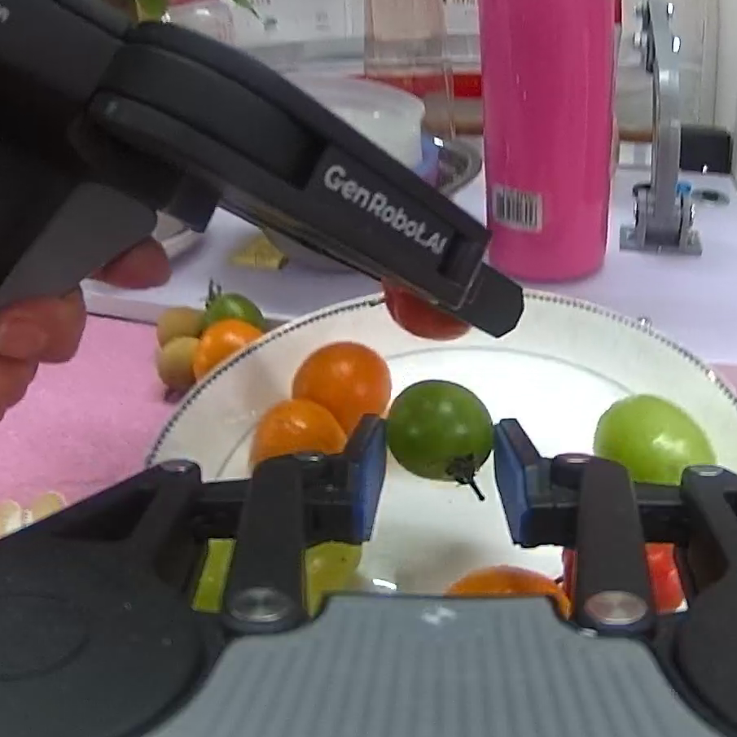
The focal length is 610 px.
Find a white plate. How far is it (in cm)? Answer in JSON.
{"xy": [572, 357], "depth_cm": 24.7}
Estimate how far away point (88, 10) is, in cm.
8.3
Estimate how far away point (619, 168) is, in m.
0.44
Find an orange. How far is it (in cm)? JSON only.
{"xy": [291, 427], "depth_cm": 18.4}
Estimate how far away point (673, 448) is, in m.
0.17
